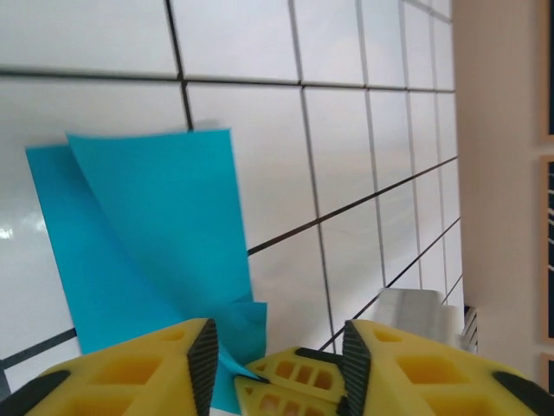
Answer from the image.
<question>Where along the depth axis is the paper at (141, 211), counting from the camera?</question>
<answer>Roughly 15.7 cm.</answer>
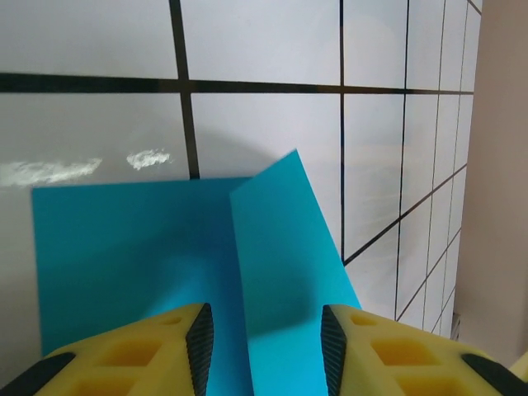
<question>Where along the depth axis is the faint glare at (145, 158), counting from the camera?</question>
<answer>Roughly 9.1 cm.</answer>
